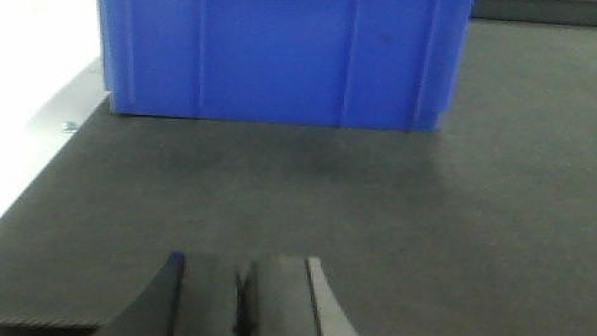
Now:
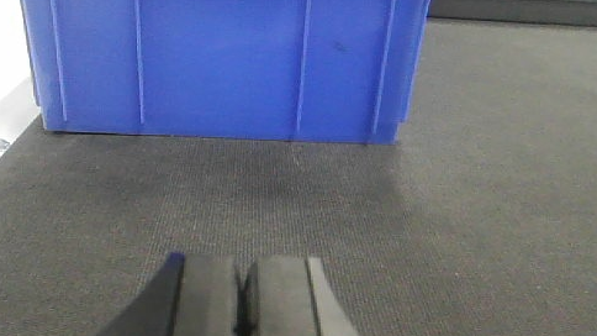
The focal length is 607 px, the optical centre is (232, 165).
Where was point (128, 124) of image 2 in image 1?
[188, 108]
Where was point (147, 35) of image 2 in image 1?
[208, 26]
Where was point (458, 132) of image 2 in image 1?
[496, 123]
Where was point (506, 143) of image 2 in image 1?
[542, 134]
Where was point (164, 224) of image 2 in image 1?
[224, 194]
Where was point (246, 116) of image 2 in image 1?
[295, 103]
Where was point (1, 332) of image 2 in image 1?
[92, 274]
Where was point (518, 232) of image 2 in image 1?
[551, 211]
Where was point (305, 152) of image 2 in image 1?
[350, 137]
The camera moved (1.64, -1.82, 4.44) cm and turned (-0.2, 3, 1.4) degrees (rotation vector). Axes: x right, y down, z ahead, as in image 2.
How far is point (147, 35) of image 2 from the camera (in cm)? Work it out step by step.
Match in image 1: (208, 26)
Lens distortion: small
With the camera's turn undone = (208, 26) rotated by (0.2, -3, -1.4) degrees = (173, 24)
Parallax in x = 173 - 147 = 26 px
Pixels from centre = 173 - 232 = -59 px
Depth = (focal length * move right - pixels from centre * move ahead) / parallax = (607 * 1.64 - (-59) * 4.44) / 26 = (995.48 - (-261.96)) / 26 = 1257.44 / 26 = 48.4 cm
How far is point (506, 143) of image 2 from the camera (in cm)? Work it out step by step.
Match in image 1: (542, 134)
Lens distortion: small
With the camera's turn undone = (542, 134) rotated by (0.2, -3, -1.4) degrees = (502, 126)
Parallax in y = 126 - 143 = -17 px
Pixels from centre = 126 - 165 = -39 px
Depth = (focal length * move down - pixels from centre * move ahead) / parallax = (607 * (-1.82) - (-39) * 4.44) / (-17) = (-1104.74 - (-173.16)) / (-17) = -931.58 / (-17) = 54.8 cm
